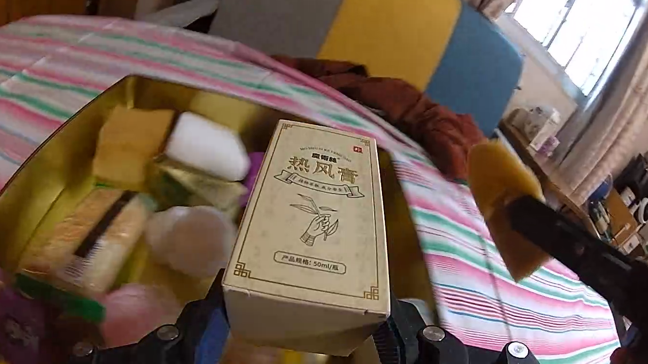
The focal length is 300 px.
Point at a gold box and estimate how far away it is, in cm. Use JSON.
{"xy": [307, 274], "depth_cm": 8.8}
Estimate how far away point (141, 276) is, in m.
0.154
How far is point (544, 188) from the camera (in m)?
0.869
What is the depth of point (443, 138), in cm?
42.7
